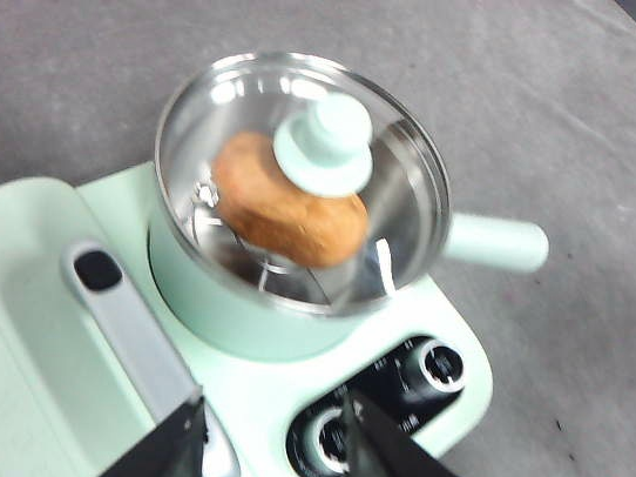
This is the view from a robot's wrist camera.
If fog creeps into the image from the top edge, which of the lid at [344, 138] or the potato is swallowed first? The lid.
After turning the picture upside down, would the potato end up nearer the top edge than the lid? Yes.
